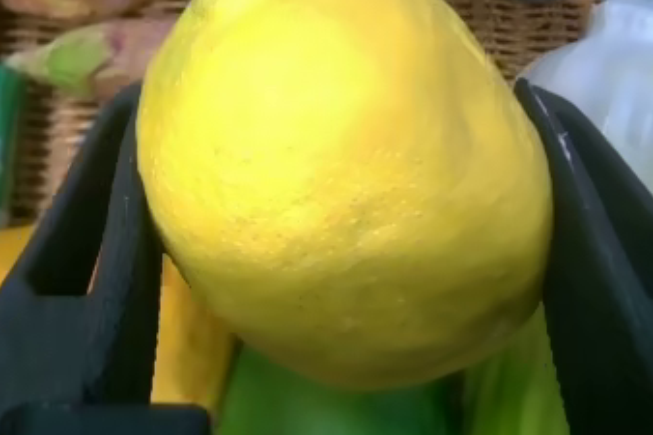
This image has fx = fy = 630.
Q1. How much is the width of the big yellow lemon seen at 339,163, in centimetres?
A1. Around 7.6 cm across.

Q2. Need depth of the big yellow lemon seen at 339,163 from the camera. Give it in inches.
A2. Close to 3.3 in.

